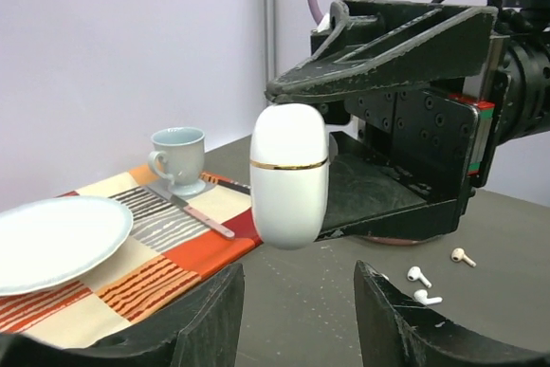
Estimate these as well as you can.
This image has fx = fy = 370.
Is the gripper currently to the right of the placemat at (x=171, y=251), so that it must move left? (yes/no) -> yes
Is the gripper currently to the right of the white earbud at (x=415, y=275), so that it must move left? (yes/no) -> no
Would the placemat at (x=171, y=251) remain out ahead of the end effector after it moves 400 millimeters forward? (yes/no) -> no
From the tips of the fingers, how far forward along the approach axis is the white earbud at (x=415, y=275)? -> about 16.5 centimeters
